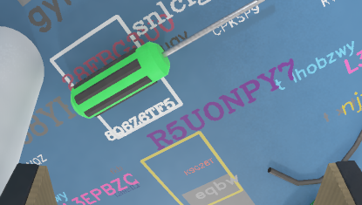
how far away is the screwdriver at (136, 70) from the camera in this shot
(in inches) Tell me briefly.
Estimated at 6.9in.
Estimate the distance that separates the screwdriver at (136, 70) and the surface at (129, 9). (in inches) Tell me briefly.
Approximately 1.2in.
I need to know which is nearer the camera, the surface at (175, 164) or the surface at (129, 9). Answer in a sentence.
That's the surface at (129, 9).
